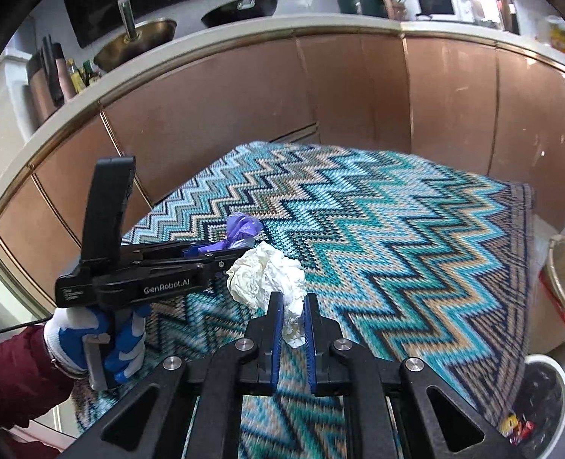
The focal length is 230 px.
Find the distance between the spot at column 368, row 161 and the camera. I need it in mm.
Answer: 339 mm
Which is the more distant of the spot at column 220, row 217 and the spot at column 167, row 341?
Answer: The spot at column 220, row 217
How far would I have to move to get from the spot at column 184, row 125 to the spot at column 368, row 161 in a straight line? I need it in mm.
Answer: 457 mm
